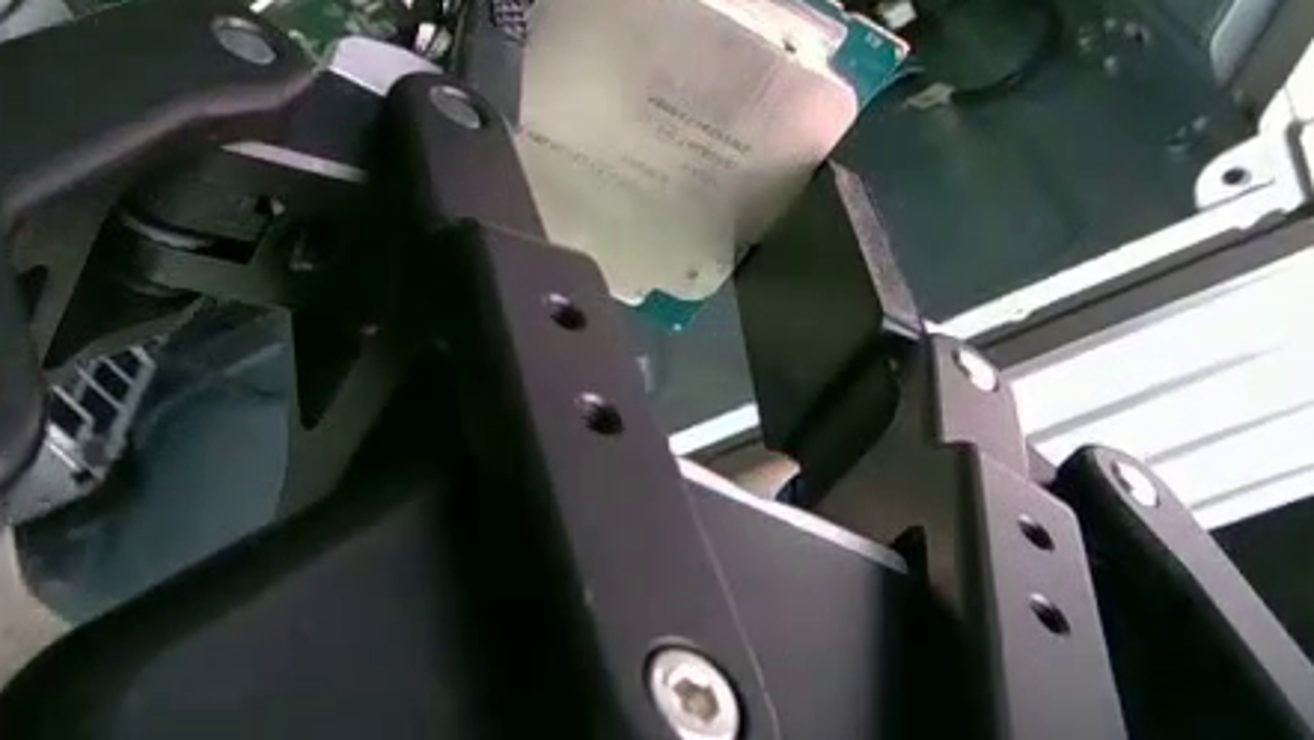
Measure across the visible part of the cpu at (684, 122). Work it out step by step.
True size ≈ 4.2 cm
Endpoints: (527, 26), (796, 191)
Apparent size = √((796 − 527)² + (191 − 26)²) = 316 px
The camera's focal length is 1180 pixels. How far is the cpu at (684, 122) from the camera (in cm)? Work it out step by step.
Depth = focal length × true size / apparent size = 1180 × 4.2 / 316 = 15.7 cm
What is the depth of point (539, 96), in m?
0.150
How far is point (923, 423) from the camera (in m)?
0.115
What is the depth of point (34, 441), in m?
0.066
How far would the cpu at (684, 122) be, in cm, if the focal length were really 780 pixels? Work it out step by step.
Depth = focal length × true size / apparent size = 780 × 4.2 / 316 = 10.4 cm
